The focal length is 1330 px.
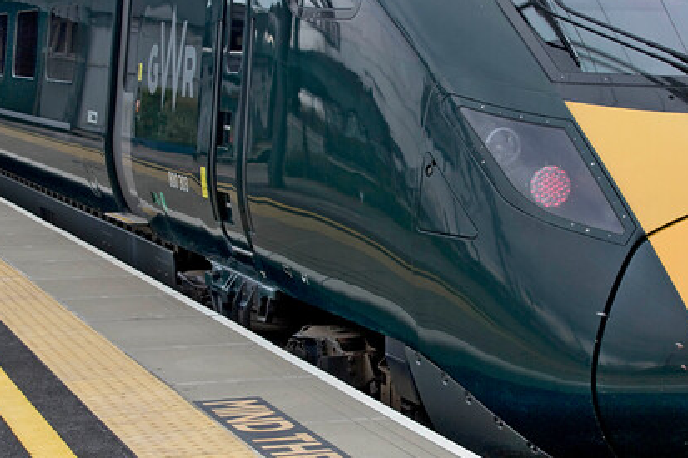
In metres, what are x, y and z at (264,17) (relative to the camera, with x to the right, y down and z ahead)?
(-0.41, -1.07, 6.71)

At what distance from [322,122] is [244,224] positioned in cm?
119

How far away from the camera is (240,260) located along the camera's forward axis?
7401 millimetres

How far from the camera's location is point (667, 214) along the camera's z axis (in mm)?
4554

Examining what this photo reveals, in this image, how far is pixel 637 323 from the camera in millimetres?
4435

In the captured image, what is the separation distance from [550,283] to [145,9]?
4931 millimetres

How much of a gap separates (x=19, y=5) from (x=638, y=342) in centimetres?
985

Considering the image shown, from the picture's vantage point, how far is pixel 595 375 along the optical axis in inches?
178

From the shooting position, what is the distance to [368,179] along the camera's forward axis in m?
5.65

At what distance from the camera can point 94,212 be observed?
1146cm

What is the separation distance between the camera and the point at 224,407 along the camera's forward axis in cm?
573

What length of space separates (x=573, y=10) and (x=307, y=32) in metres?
1.41

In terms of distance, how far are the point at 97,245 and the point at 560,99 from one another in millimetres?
7486

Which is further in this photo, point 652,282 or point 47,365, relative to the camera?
point 47,365

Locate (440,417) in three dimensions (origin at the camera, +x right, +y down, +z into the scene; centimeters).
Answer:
(40, 77, 544)

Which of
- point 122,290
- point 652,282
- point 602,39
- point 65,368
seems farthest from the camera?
point 122,290

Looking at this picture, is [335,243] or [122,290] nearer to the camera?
[335,243]

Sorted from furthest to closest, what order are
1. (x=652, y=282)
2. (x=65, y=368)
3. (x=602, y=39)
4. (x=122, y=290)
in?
(x=122, y=290)
(x=65, y=368)
(x=602, y=39)
(x=652, y=282)

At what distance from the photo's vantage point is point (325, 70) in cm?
603

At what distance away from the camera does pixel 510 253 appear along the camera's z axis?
483 cm

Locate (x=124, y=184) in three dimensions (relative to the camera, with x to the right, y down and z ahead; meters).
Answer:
(-1.62, -0.33, 9.76)

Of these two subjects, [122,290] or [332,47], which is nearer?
[332,47]

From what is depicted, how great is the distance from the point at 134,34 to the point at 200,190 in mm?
2039
